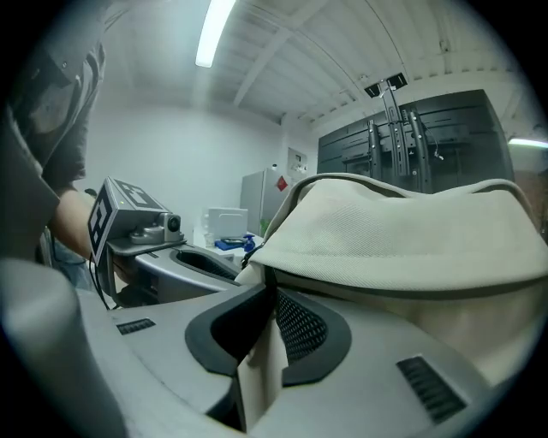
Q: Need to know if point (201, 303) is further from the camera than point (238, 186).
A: No
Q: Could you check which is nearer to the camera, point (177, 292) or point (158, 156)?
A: point (177, 292)
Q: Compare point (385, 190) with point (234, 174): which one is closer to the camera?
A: point (385, 190)
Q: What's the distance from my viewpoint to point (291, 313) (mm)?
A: 80
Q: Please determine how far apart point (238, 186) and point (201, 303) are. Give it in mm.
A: 1962
